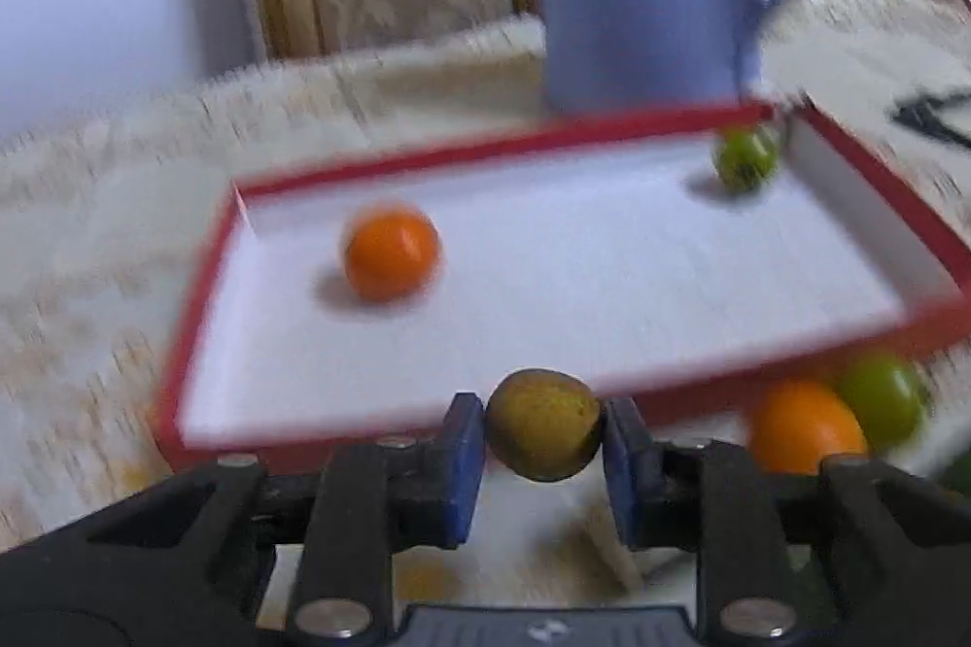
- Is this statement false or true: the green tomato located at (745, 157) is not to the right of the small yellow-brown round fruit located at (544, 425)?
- False.
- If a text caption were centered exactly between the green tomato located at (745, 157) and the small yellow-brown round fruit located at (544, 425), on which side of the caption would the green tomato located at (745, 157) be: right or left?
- Right.
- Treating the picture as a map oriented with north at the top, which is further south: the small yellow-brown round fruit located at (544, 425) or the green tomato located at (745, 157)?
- The small yellow-brown round fruit.
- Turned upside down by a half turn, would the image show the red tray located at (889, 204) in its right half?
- No.
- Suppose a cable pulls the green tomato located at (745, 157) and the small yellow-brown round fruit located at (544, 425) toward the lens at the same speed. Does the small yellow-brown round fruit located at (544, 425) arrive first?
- Yes.
